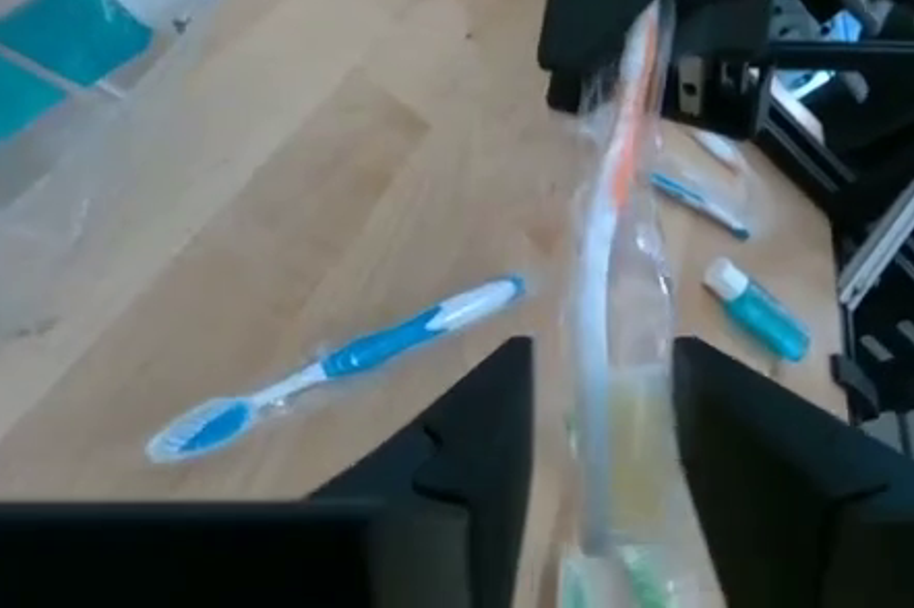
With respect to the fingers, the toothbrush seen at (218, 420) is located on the left.
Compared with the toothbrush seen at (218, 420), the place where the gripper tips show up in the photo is higher.
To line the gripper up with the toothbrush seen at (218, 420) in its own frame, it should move 11 centimetres to the left and 7 centimetres down.
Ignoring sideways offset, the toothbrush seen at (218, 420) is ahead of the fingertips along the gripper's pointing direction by 8 centimetres.
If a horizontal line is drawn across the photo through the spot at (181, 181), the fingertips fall below it.
